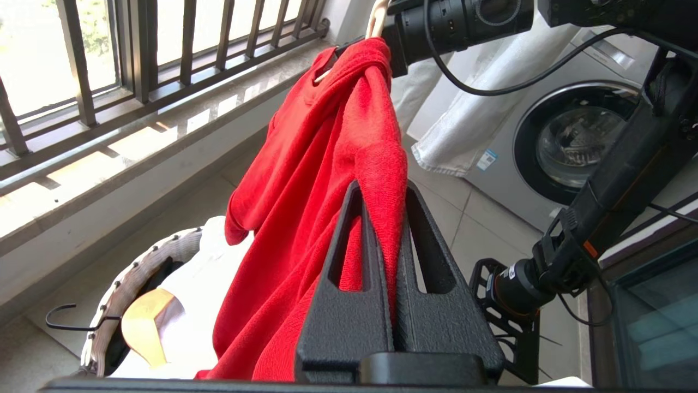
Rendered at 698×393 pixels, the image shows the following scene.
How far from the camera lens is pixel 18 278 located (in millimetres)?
670

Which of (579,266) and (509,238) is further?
(509,238)

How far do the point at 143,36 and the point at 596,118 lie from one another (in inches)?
64.93

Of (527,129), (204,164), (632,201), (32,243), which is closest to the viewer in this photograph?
(632,201)

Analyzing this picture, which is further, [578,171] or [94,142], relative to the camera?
[578,171]

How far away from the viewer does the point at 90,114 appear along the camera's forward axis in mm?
710

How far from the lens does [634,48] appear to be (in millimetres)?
1105

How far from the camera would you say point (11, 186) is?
2.102ft

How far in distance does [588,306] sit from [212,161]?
1583mm

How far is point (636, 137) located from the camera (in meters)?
0.452

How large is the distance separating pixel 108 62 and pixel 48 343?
0.621 meters

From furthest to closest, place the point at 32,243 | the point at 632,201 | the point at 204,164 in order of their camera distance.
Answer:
the point at 204,164 > the point at 32,243 > the point at 632,201

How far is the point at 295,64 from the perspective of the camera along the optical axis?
50.04 inches

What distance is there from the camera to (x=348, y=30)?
142.6 cm

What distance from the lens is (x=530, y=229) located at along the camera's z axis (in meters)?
1.664

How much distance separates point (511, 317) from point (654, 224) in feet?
3.916

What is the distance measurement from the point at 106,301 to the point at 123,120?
1.409 feet

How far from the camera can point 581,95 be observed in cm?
128.3

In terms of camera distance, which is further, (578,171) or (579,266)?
(578,171)

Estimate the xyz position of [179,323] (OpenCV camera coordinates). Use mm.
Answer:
(-290, 208, 589)

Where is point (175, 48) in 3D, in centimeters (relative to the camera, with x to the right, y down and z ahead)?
(-43.8, -37.4, 87.4)

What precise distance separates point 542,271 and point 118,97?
0.942 m

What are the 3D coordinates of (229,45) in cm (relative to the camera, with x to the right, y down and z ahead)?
(-35.9, -45.0, 103.4)
